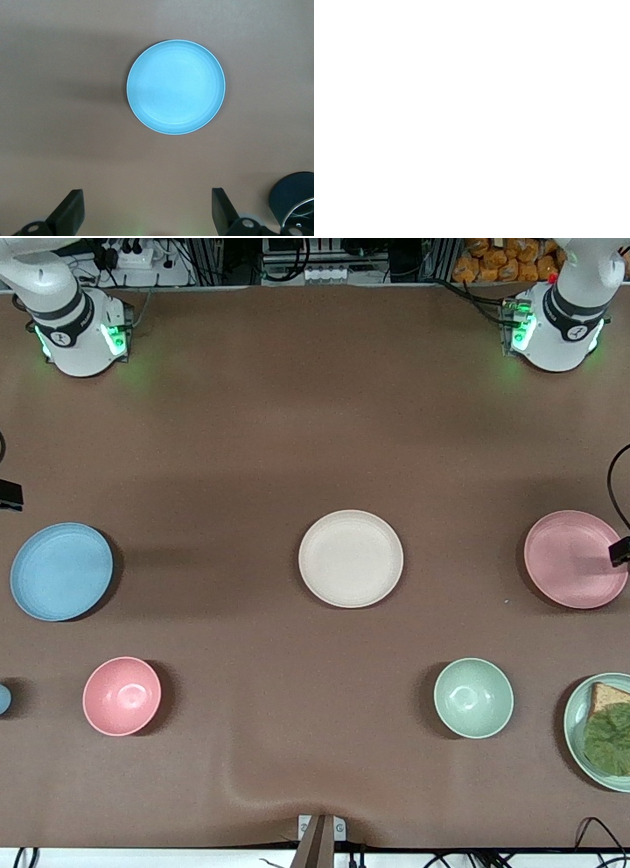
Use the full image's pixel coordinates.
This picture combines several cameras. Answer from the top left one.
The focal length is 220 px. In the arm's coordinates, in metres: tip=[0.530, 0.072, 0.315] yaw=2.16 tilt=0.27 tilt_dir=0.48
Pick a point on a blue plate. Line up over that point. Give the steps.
Blue plate: at (175, 86)
Where the gripper would land: (160, 84)
Error right in the picture ≈ 0.032 m
Error up in the picture ≈ -0.004 m
Picture right, in the arm's axes = (cos(yaw), sin(yaw)) = (cos(2.16), sin(2.16)) = (-0.556, 0.831)
Picture up, in the arm's axes = (-sin(yaw), cos(yaw)) = (-0.831, -0.556)
Move = error right × picture right + error up × picture up = 0.032 × (-0.556, 0.831) + (-0.004) × (-0.831, -0.556) = (-0.014, 0.029) m
New position = tip + move = (0.530, 0.072) + (-0.014, 0.029) = (0.516, 0.101) m
Length of the move = √((-0.014)² + 0.029²) = 0.032 m
Lined up to begin with (within 0.02 m)? 0.032 ≥ 0.02, so no
